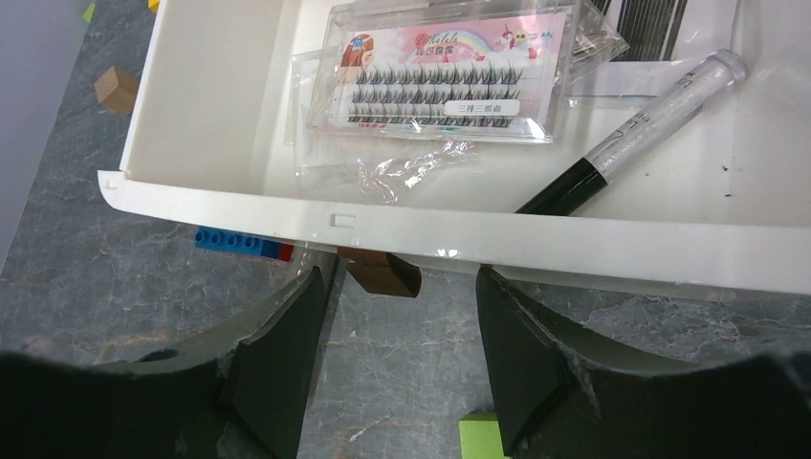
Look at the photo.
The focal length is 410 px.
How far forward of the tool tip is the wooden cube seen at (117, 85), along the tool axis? For the fingertips to be even with the wooden cube seen at (117, 85), the arm must advance 285 mm.
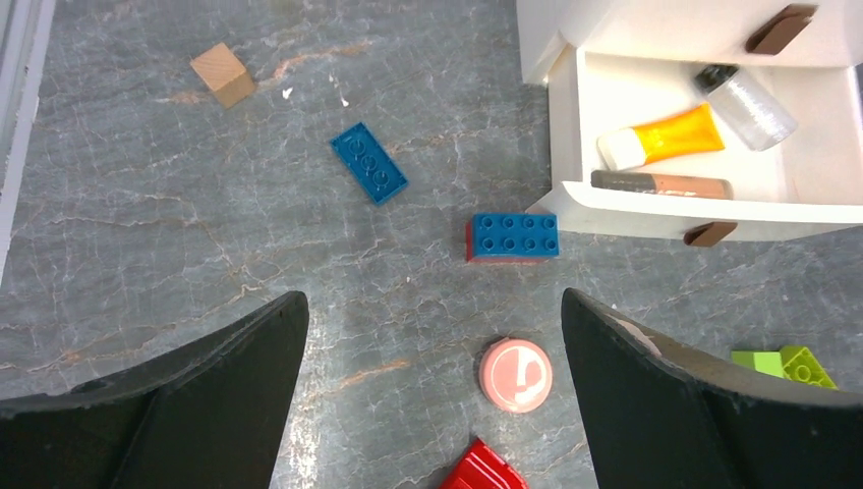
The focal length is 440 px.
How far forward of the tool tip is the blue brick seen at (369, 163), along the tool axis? For the fingertips to be even with the blue brick seen at (369, 163), the arm must advance 197 mm.
